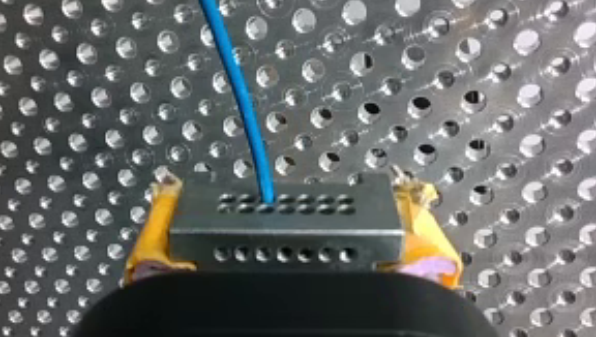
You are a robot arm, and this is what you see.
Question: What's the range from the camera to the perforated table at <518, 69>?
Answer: Roughly 23.1 centimeters.

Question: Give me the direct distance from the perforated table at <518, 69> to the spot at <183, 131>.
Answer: Roughly 14.2 centimeters.

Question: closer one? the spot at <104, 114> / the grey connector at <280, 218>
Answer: The grey connector at <280, 218>.

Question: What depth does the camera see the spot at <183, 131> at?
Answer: Roughly 28.0 centimeters.

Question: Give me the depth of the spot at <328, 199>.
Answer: Roughly 11.7 centimeters.

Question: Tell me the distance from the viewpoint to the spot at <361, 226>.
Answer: Roughly 11.0 centimeters.

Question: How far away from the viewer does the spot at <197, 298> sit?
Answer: Roughly 8.2 centimeters.

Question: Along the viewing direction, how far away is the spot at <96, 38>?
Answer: Roughly 27.2 centimeters.

